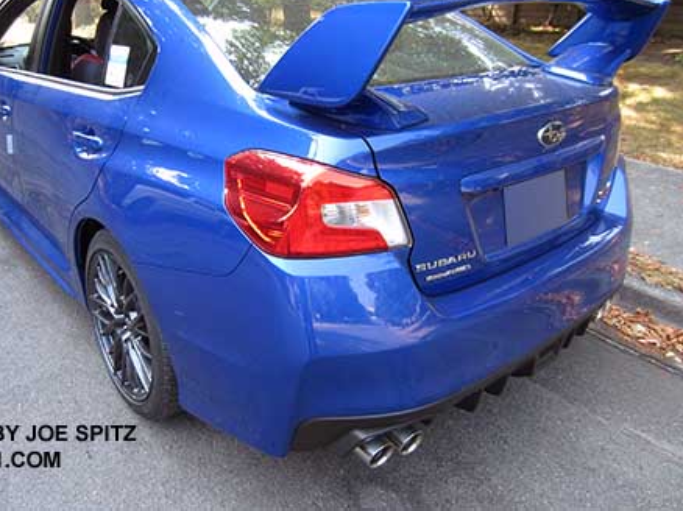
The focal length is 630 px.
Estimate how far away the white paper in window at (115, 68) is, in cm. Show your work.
Endpoints: (120, 45), (113, 87)
Real size ≈ 16.4 cm
Size in the image = √((120 - 113)² + (87 - 45)²) = 43 px
Depth = focal length × real size / size in the image = 630 × 16.4 / 43 = 240.3 cm
